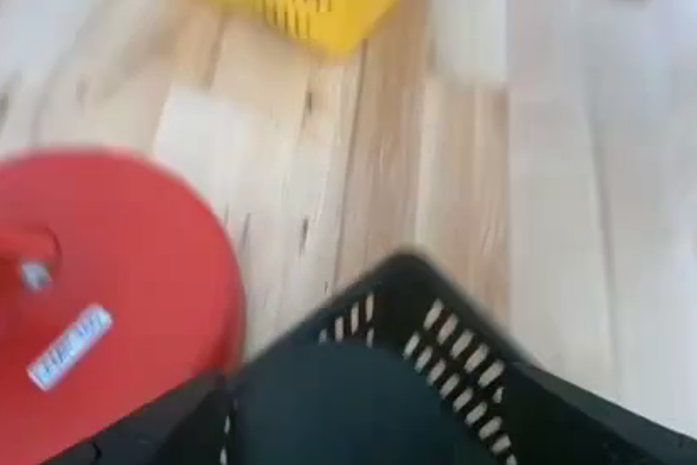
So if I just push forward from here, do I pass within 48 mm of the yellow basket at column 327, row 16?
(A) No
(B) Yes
(A) No
